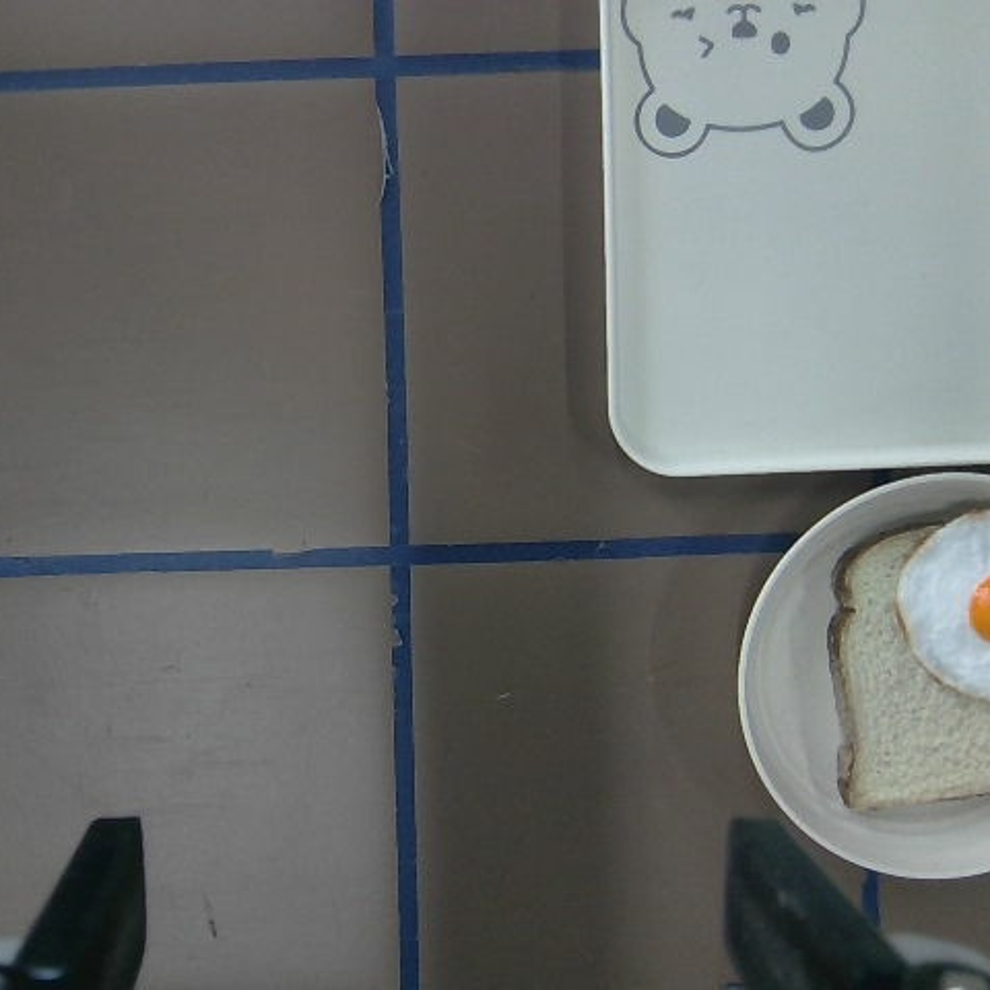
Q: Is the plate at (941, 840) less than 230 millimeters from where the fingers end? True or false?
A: False.
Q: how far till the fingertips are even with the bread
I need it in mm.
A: 297 millimeters.
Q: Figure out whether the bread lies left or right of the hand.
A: Right.
